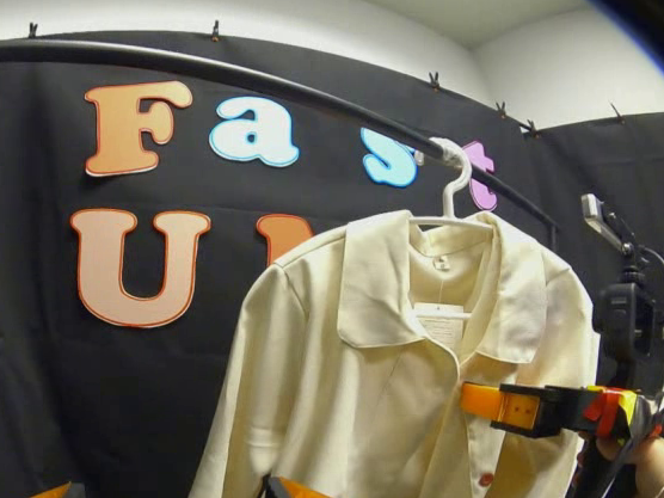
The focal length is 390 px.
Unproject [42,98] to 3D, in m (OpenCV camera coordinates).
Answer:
(-0.716, -0.530, 0.761)

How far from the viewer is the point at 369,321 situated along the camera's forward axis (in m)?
0.31

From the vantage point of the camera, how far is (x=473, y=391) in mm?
300

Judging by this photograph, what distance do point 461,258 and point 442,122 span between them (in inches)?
43.79

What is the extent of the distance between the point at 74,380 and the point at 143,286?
34.8cm

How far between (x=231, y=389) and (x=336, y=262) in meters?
0.16

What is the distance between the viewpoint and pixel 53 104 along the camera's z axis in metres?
0.77

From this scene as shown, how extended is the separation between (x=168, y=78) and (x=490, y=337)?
104.1 cm

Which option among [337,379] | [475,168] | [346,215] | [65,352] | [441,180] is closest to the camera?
[337,379]

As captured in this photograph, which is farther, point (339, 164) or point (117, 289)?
point (339, 164)

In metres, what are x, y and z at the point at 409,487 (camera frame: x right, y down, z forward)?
(0.110, 0.264, 0.327)

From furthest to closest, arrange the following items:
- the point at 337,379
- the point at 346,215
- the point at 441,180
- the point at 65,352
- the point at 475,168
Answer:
the point at 441,180 > the point at 346,215 > the point at 65,352 > the point at 475,168 > the point at 337,379

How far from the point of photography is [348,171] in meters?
1.08

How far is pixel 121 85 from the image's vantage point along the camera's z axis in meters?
0.86

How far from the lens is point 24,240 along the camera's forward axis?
0.73 meters

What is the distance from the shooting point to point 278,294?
328mm

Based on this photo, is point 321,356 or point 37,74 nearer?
point 321,356

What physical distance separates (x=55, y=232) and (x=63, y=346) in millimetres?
343

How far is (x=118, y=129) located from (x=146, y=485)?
44.93 inches

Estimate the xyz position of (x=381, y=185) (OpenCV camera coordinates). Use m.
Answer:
(0.156, -0.209, 1.115)

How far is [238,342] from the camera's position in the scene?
1.065ft

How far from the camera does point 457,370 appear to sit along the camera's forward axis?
0.32 metres

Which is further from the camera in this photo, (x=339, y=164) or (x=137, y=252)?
(x=339, y=164)
